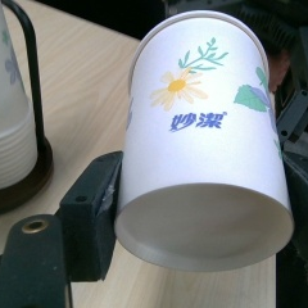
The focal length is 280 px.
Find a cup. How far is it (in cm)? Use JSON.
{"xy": [203, 129], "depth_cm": 7.3}
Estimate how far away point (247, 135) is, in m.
0.07
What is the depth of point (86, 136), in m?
0.29
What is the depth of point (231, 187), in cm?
6.6
